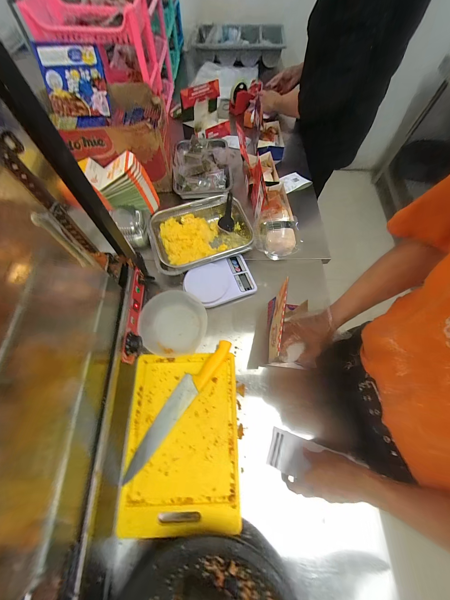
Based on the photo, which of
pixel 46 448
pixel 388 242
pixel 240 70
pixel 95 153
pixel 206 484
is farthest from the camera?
pixel 388 242

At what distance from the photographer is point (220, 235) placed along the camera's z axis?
2.325 ft

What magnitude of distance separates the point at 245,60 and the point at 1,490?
188.9 centimetres

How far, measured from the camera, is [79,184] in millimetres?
340

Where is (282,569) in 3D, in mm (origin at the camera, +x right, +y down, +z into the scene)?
(106, 499, 404)

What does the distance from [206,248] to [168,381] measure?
38.8 cm

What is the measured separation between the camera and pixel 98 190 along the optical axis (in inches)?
25.16

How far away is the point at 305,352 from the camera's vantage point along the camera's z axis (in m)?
0.493

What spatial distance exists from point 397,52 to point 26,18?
3.898 feet

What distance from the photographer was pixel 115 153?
0.643 meters

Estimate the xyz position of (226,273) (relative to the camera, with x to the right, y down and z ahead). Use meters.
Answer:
(0.004, -0.079, 0.634)

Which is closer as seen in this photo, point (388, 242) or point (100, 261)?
point (100, 261)

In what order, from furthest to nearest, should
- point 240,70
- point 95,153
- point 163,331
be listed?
point 240,70 > point 95,153 > point 163,331

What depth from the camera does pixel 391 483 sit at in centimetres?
34.9

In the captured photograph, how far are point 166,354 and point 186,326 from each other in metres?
0.087

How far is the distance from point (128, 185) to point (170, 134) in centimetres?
51.8

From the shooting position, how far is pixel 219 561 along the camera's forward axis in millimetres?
393

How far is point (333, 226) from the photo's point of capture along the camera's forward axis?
198.0 centimetres

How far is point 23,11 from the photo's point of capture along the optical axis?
1.809 feet

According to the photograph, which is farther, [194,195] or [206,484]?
[194,195]

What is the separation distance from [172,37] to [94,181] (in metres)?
0.920

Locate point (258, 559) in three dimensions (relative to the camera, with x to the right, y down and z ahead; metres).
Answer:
(0.059, 0.460, 0.387)
